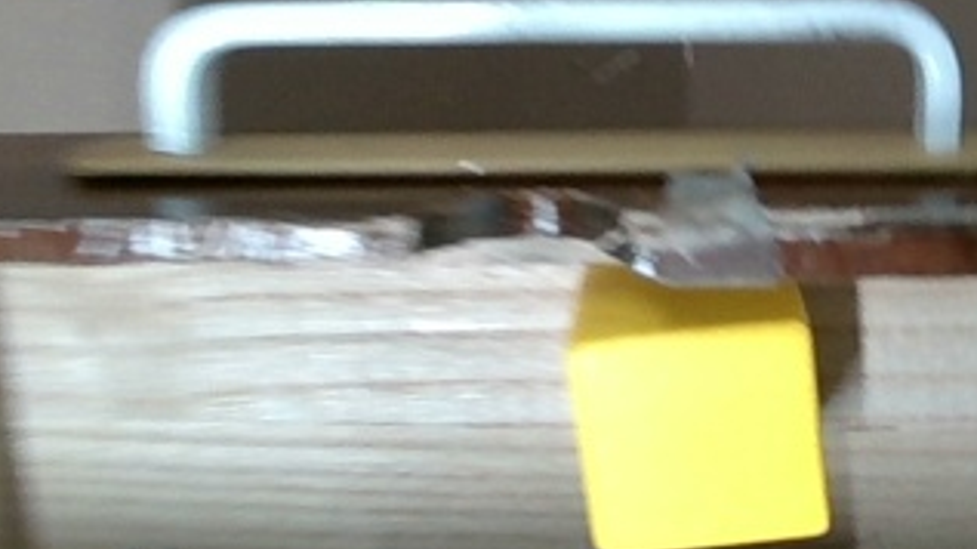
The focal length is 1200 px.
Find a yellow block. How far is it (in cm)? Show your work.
Pixel: (691, 380)
Opposite edges: (577, 415), (816, 391)
Apparent span = sqrt((816 - 577)^2 + (415 - 391)^2) = 240 px
True span ≈ 4.8 cm
Distance = focal length * true span / apparent span = 1200 * 4.8 / 240 = 24.0 cm
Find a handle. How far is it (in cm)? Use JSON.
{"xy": [177, 66], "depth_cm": 24.4}
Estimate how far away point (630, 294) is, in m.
0.251
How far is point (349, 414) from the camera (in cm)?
29.0
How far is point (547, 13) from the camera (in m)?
0.235
